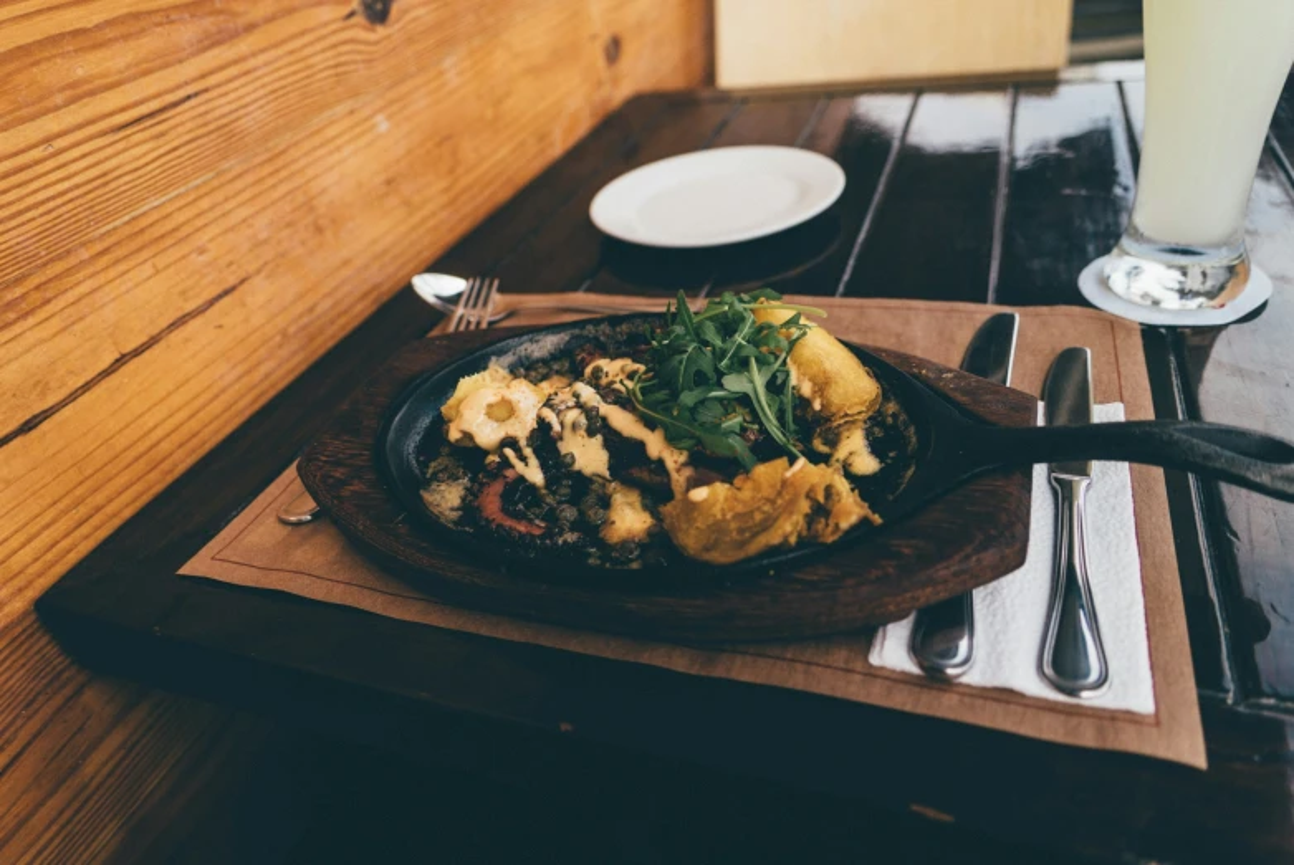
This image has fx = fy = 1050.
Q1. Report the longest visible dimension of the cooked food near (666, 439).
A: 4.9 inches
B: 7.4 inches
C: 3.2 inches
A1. B

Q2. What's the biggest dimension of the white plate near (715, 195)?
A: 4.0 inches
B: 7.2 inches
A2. B

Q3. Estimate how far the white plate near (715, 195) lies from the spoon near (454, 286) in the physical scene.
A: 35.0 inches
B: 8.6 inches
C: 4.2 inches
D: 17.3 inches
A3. B

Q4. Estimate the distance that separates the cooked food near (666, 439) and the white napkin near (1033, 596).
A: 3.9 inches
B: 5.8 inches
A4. B

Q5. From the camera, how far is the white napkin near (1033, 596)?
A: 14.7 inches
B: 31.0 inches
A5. A

